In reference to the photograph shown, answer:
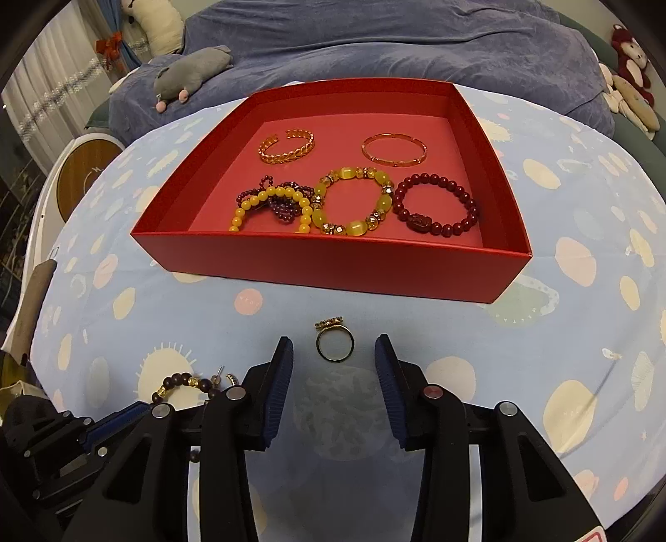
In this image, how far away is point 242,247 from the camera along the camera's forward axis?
128 millimetres

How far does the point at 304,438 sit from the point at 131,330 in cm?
16.4

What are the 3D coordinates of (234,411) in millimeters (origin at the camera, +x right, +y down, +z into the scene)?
(-31, 41, 70)

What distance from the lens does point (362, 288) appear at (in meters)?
0.144

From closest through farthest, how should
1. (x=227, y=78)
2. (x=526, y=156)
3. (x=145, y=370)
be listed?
(x=145, y=370) < (x=526, y=156) < (x=227, y=78)

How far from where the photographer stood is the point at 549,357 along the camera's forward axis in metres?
0.108

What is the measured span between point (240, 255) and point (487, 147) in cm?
17.4

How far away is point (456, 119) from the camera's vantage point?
20.4 centimetres

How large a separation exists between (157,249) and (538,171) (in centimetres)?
34.5

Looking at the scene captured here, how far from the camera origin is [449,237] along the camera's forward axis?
158 mm

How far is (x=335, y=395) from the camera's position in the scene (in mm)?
123

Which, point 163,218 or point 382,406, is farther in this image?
point 163,218

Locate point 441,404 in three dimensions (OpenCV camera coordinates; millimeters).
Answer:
(34, 39, 70)

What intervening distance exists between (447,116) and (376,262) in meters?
0.243

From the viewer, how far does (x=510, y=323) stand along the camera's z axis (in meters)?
0.124

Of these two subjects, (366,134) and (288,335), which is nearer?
(288,335)

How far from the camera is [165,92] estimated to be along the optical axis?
27.16 inches

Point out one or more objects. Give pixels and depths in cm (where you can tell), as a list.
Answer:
- grey plush toy (192, 71)
- gold ring (334, 345)
- blue blanket (396, 46)
- red box (333, 263): 12.6 cm
